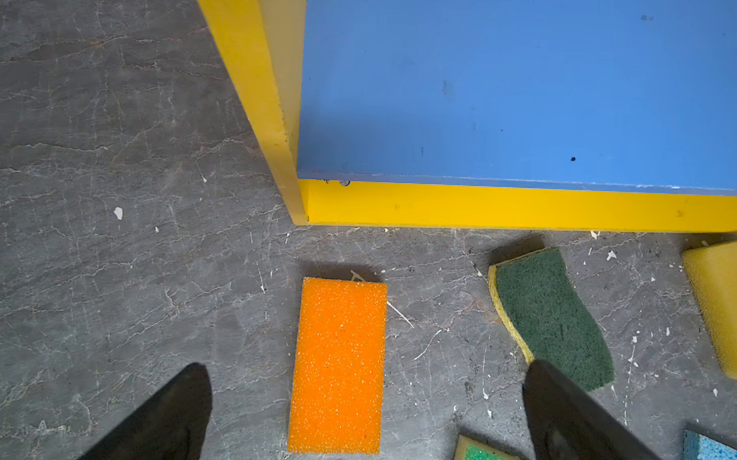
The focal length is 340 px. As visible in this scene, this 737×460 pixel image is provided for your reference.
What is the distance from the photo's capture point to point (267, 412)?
0.280 m

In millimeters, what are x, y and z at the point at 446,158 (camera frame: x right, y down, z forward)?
(41, -36, 176)

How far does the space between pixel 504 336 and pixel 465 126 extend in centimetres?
20.4

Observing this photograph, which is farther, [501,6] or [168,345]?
[168,345]

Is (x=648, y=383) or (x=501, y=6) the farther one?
(x=648, y=383)

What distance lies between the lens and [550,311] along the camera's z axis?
29.6 centimetres

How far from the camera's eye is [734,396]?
0.330m

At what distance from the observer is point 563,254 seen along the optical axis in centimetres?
33.1

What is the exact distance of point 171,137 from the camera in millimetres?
301

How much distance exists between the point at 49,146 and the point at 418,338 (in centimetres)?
35.3

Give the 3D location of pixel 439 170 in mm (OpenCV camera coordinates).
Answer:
(37, -30, 174)

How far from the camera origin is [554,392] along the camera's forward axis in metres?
0.086

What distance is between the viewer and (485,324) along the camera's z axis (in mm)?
311

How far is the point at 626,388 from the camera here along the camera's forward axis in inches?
12.54

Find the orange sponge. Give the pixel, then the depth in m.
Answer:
[339, 366], 0.271 m

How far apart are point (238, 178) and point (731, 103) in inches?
14.11

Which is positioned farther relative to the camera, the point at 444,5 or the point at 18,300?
the point at 18,300

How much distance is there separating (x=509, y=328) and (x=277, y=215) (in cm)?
22.3
